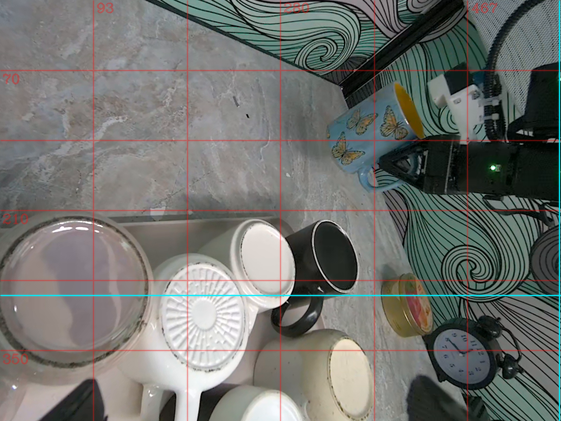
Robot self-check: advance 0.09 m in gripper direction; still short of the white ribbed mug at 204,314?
Yes.
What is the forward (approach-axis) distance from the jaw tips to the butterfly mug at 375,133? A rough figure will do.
0.38 m.
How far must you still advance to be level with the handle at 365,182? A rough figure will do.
0.40 m.
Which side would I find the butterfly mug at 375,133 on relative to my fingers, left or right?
Right.
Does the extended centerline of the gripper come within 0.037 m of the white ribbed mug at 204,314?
No.
